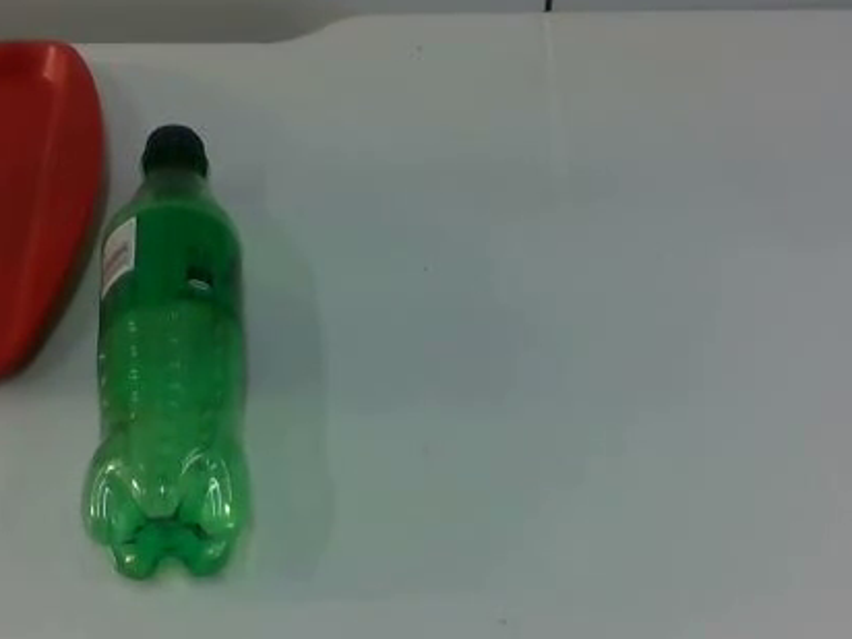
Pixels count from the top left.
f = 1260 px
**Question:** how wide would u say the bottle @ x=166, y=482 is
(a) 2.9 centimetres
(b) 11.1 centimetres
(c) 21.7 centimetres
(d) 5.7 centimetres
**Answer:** d

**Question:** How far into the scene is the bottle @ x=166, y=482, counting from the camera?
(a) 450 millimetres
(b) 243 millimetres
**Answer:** a

